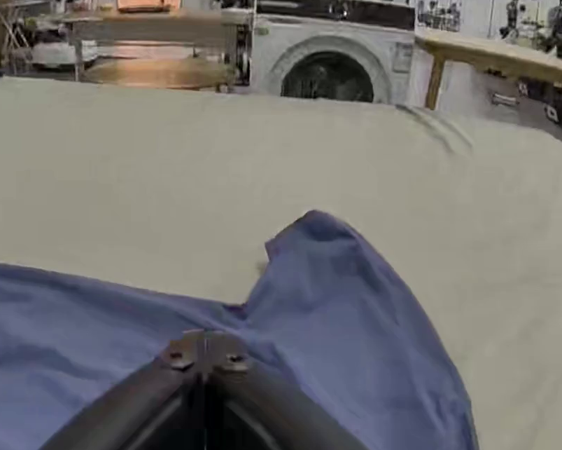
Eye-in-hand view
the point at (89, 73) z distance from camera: 66.5 in
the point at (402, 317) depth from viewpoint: 13.3 in
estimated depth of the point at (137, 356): 11.1 in
